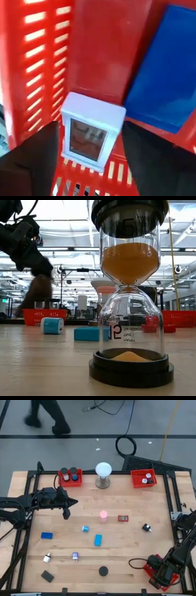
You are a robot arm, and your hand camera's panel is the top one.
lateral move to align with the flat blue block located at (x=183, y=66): right 4.3 centimetres
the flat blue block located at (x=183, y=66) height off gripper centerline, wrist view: up 3.7 centimetres
